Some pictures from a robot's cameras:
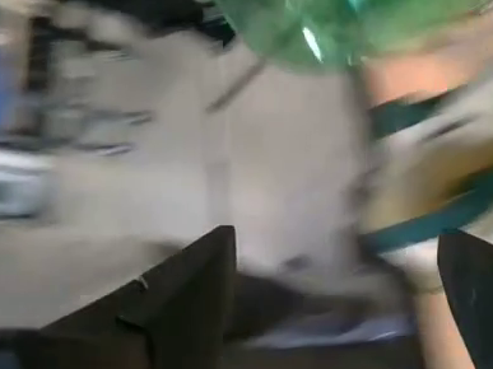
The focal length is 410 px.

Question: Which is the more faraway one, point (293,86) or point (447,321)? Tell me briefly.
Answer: Point (293,86) is the more distant one.

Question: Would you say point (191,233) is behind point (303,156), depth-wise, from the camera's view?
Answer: Yes.

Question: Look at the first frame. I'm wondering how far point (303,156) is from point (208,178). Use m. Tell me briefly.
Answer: About 0.85m apart.

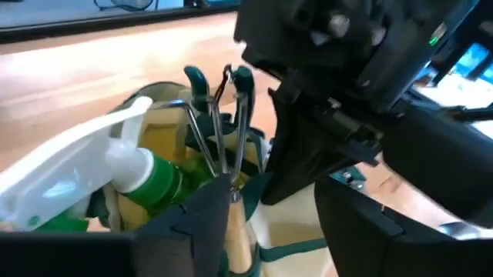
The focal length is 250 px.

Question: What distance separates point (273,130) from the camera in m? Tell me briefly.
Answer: The camera is 0.38m from point (273,130).

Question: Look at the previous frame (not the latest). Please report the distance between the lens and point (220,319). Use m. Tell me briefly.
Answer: Looks like 0.09m.

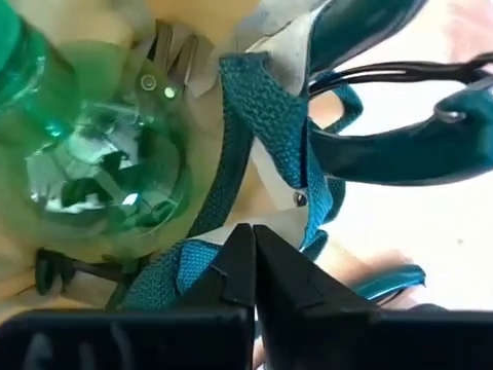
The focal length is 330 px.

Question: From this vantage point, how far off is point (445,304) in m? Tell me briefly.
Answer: Around 0.24m.

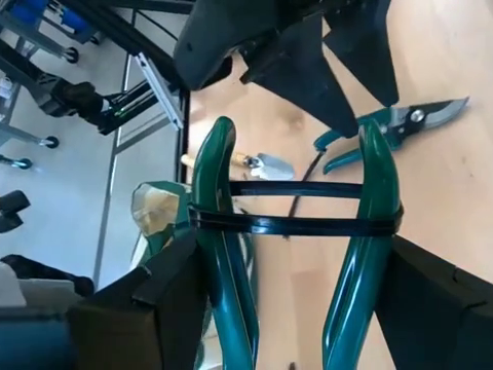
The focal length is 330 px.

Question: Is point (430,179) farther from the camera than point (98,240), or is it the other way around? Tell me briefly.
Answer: point (98,240)

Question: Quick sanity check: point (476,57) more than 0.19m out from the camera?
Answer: Yes.

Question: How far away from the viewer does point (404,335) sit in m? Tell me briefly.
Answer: Depth: 0.08m.

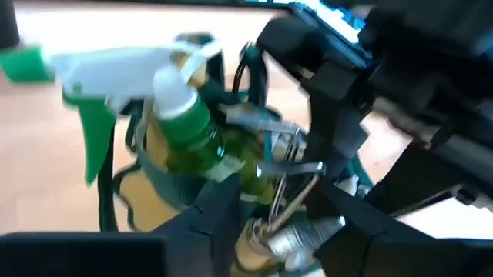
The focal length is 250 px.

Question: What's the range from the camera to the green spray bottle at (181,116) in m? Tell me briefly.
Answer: About 0.11m.

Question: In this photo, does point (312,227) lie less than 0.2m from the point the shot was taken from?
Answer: Yes.

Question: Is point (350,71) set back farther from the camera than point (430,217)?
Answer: No.

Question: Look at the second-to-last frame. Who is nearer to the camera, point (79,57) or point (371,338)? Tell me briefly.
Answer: Point (371,338), I think.

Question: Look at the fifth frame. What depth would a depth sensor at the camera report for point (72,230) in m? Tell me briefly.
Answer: I'd estimate 0.21m.

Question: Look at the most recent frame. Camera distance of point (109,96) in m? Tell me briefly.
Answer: Point (109,96) sits about 0.11m away.

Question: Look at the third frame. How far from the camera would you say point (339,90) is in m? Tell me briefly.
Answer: It's roughly 0.22m from the lens.

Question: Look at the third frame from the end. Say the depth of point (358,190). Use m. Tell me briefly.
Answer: It's roughly 0.23m from the lens.

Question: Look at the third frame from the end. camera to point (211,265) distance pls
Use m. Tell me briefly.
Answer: 0.08m.

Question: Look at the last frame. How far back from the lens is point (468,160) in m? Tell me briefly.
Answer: I'd estimate 0.10m.

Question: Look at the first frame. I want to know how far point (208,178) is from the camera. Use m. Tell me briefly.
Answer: 2.51m.

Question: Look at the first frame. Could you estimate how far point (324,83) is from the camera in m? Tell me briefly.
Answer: Looks like 1.78m.

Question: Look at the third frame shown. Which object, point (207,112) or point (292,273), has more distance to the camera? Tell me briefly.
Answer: Point (207,112), I'd say.

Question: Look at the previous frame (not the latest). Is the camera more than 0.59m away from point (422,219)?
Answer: No.

